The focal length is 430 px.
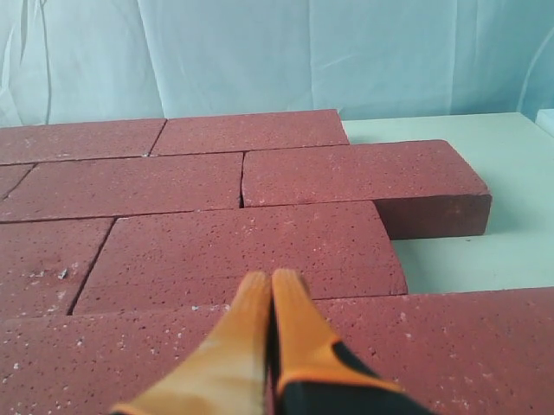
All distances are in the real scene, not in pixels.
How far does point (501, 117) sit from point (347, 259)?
0.464m

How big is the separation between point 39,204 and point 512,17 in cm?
65.8

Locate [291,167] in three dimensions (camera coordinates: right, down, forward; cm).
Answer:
(1.7, -2.4, 45.6)

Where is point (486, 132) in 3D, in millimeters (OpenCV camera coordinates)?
(300, -81, 612)

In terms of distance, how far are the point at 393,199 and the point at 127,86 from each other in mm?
485

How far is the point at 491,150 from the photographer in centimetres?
56.4

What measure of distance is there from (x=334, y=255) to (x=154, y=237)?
0.501 feet

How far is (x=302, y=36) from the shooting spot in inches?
25.25

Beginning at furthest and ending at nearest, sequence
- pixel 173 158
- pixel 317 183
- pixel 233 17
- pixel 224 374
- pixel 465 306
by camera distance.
1. pixel 233 17
2. pixel 173 158
3. pixel 317 183
4. pixel 465 306
5. pixel 224 374

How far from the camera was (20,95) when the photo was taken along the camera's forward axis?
2.312 feet

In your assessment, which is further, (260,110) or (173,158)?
(260,110)

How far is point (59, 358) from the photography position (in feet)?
0.866

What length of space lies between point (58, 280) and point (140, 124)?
30.2 cm

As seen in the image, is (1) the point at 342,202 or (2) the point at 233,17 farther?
(2) the point at 233,17

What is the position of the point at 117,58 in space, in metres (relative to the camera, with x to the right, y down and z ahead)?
(-0.245, -0.203, 0.666)

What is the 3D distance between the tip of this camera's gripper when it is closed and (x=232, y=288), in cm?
19.4

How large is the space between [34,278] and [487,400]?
317 mm

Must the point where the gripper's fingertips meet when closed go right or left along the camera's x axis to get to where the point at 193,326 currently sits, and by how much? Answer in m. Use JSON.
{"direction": "left", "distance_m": 0.053}

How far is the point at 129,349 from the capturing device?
266mm

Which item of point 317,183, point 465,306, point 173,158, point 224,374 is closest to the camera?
point 224,374

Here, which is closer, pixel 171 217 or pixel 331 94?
pixel 171 217

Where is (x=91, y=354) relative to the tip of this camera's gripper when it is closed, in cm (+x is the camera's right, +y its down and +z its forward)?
(-11.3, 7.0, 14.5)

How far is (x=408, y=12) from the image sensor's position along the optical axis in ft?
2.034

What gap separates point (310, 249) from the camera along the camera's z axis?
33.9 centimetres

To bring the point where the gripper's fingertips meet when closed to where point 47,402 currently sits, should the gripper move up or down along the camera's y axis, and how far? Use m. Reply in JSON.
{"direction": "down", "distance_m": 0.087}

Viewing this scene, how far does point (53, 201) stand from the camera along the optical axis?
0.423 metres

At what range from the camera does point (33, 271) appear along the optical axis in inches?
13.24
